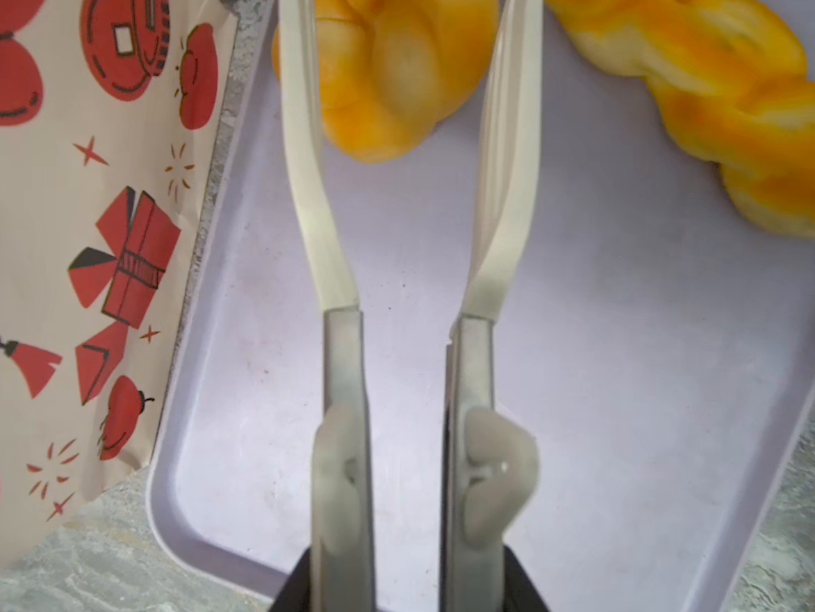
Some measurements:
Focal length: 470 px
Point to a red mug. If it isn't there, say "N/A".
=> N/A
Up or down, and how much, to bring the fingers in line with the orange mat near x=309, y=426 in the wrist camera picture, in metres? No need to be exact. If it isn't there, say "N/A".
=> N/A
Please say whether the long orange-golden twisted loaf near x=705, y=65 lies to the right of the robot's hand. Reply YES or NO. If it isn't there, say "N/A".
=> YES
